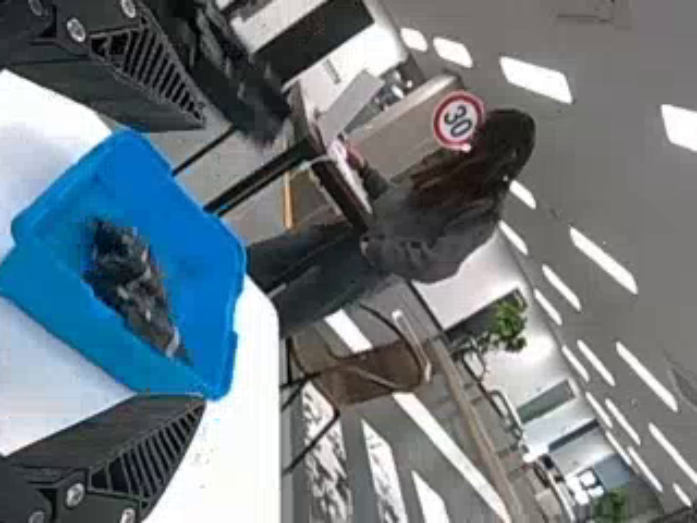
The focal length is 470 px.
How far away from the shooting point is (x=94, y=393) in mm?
429

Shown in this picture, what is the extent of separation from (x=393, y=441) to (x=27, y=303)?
11.697 feet

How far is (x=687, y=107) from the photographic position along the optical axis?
2668 millimetres

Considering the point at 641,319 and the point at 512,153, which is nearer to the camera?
the point at 512,153

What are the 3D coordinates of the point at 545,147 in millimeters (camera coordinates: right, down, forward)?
(2237, -1299, 5219)

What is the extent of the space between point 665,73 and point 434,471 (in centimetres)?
352.0

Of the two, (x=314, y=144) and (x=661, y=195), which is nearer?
(x=314, y=144)

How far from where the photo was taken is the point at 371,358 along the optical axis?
209.4cm

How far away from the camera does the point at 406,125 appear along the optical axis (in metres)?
7.057

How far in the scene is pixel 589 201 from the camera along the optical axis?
4.920 metres

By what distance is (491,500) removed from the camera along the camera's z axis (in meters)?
5.664

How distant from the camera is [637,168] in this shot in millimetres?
3639

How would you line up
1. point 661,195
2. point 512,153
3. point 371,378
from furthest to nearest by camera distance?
point 661,195 > point 371,378 > point 512,153

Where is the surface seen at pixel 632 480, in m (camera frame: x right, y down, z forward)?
(5.513, 4.252, 8.808)

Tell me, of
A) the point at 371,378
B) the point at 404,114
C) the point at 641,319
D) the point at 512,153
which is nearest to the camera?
the point at 512,153

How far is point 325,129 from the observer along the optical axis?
1.468 m

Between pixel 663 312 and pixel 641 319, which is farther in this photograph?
pixel 641 319

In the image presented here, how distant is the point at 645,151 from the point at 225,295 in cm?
373.4

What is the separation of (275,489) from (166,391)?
22.8 cm

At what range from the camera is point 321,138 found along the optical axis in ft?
4.728

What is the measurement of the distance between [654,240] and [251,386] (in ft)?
14.446

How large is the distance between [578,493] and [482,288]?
14.379 ft

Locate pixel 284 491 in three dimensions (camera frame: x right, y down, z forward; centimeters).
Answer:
(-26.6, 96.4, 199.5)
